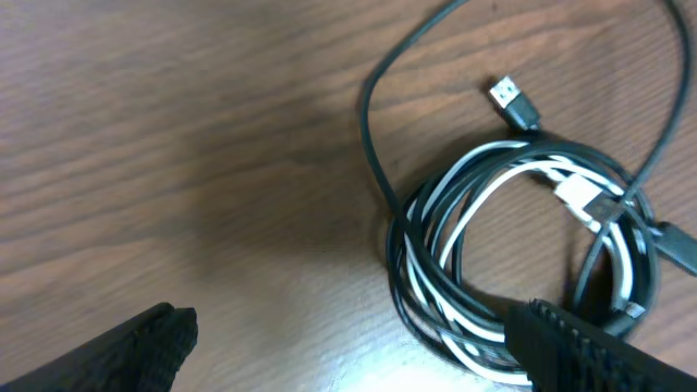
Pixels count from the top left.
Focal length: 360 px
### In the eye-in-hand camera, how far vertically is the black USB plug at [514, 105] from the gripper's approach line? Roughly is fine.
Up 0.03 meters

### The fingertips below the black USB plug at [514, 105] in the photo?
Yes

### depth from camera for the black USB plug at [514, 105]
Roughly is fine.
About 0.19 meters

